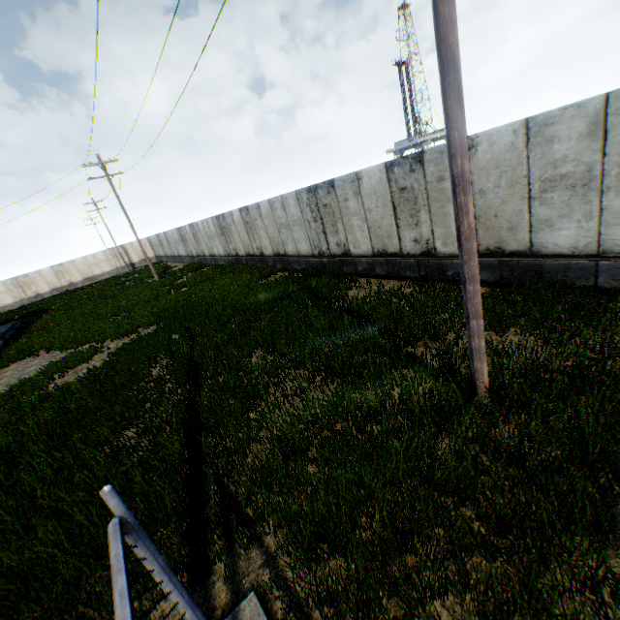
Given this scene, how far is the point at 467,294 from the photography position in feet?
13.3

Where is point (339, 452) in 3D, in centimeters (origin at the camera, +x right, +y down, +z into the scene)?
(41, 196, 426)

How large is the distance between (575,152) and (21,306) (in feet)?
166

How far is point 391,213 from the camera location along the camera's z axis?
32.2ft

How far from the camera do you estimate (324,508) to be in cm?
355

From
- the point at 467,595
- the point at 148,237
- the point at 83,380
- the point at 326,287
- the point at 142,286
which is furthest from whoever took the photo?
the point at 148,237

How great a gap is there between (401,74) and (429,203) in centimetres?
8941

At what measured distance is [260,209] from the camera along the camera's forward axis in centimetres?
1614

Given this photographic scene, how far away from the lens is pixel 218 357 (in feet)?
28.8

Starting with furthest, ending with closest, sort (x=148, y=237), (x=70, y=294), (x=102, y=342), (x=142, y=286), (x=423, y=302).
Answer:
1. (x=148, y=237)
2. (x=70, y=294)
3. (x=142, y=286)
4. (x=102, y=342)
5. (x=423, y=302)

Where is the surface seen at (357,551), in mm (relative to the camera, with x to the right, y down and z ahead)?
(488, 2458, 3152)

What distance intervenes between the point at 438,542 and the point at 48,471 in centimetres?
683

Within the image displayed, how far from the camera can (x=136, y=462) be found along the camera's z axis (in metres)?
5.63

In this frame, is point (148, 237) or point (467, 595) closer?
point (467, 595)

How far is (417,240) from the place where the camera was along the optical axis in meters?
9.51

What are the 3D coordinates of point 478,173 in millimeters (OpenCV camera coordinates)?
(4007, -3245, 7391)

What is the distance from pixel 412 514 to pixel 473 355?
2.26m

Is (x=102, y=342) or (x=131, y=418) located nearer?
(x=131, y=418)

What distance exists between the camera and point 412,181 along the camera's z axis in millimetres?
8797

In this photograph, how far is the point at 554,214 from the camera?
6578mm

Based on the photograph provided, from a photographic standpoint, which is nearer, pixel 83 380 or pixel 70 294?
pixel 83 380

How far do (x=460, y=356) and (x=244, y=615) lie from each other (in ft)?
15.7

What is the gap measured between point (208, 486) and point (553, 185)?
8.54 m
